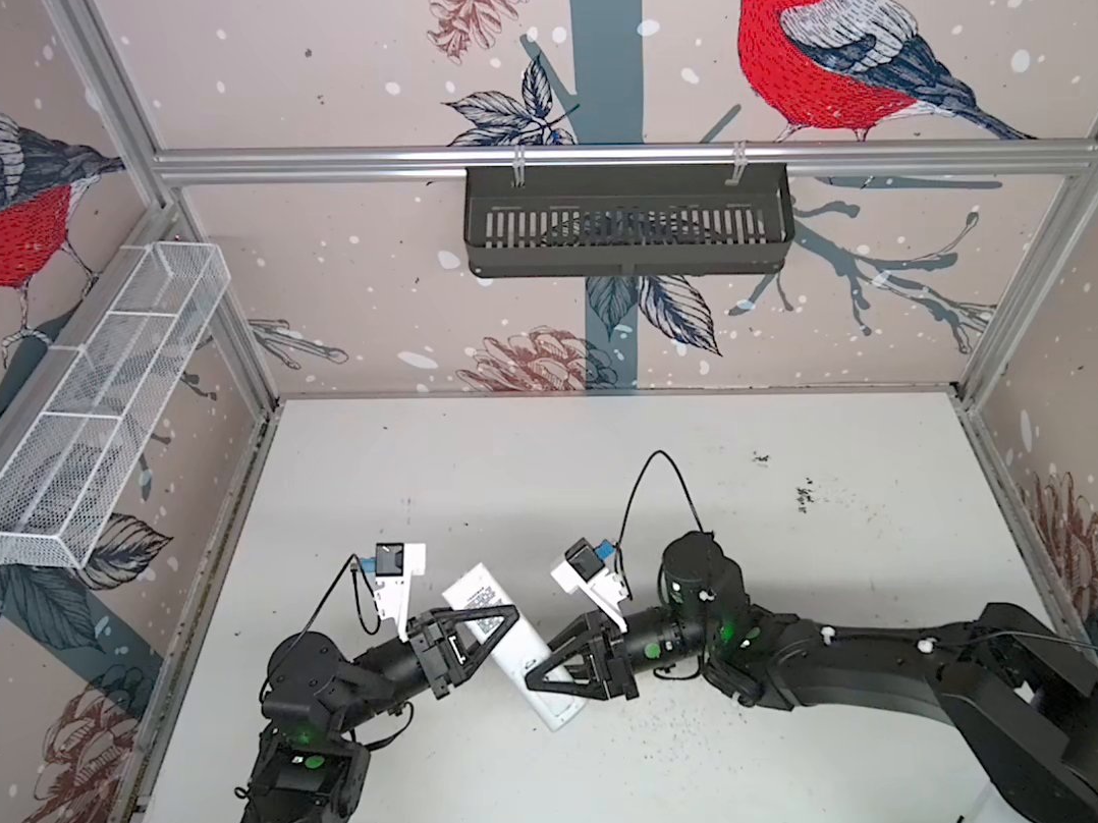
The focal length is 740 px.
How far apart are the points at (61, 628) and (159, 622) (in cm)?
18.6
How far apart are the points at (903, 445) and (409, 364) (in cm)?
82.0
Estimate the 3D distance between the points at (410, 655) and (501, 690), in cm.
10.2
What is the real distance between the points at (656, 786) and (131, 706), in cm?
66.1
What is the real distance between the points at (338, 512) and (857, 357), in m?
0.876
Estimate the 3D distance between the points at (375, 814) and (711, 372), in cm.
83.7
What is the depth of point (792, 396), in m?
1.283
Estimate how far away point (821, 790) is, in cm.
83.6
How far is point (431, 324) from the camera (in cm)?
120.5
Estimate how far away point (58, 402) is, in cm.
75.3
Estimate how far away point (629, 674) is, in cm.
68.8
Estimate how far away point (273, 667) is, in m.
0.599
